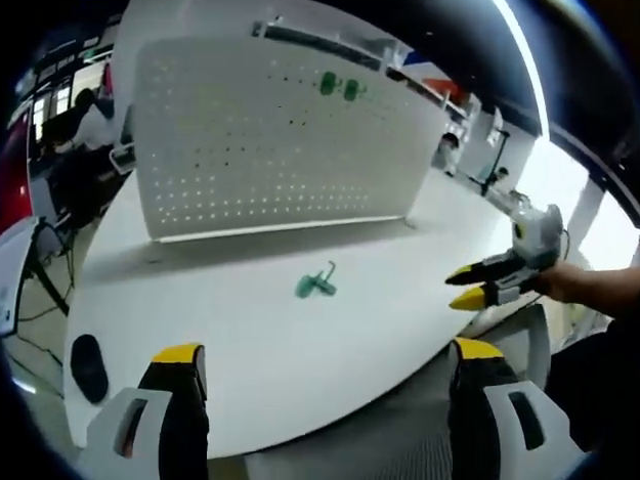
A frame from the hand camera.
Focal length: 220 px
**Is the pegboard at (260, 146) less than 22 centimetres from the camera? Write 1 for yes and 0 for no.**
0

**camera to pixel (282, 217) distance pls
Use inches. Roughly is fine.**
It's about 18 inches away.

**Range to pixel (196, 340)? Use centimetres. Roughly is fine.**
The camera is 24 centimetres from pixel (196, 340).

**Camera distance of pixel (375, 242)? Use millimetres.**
Roughly 525 millimetres from the viewpoint.

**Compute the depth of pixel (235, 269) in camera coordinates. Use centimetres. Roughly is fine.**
Roughly 36 centimetres.

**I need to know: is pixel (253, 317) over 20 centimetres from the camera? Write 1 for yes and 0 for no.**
1

